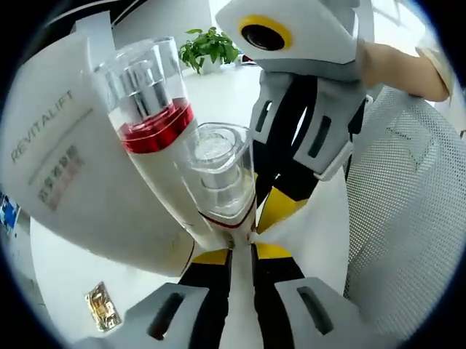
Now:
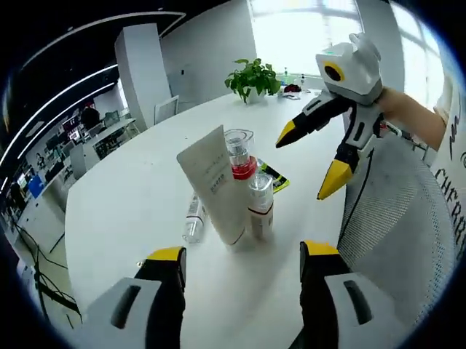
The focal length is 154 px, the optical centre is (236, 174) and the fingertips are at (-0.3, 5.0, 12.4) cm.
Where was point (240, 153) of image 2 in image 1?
[142, 86]
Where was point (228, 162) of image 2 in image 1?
[92, 112]
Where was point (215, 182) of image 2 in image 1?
[52, 173]
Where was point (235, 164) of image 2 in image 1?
[136, 121]
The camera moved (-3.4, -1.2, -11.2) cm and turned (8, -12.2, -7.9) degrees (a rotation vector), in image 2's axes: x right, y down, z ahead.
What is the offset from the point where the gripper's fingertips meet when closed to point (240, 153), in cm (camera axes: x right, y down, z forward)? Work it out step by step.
In image 1: (142, 86)
Lens distortion: too large to triangulate
Depth by eye ≈ 17.5 cm
Right of the camera = (x - centre x) × depth / focal length = (240 - 236) × 17.5 / 154 = 0.5 cm
Down from the camera = (y - centre y) × depth / focal length = (153 - 174) × 17.5 / 154 = -2.4 cm
Offset = (right, down, depth) - fingertips = (0.5, -2.4, 17.5) - (-0.3, 5.0, 12.4) = (0.8, -7.4, 5.1) cm
Is that point where the fingertips would close? no
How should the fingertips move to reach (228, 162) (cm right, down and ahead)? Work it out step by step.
In image 1: (92, 112)
Lens distortion: too large to triangulate
Depth by eye ≈ 15.9 cm
Right of the camera = (x - centre x) × depth / focal length = (228 - 236) × 15.9 / 154 = -0.8 cm
Down from the camera = (y - centre y) × depth / focal length = (162 - 174) × 15.9 / 154 = -1.2 cm
Offset = (right, down, depth) - fingertips = (-0.8, -1.2, 15.9) - (-0.3, 5.0, 12.4) = (-0.5, -6.2, 3.5) cm
Is that point where the fingertips would close? no
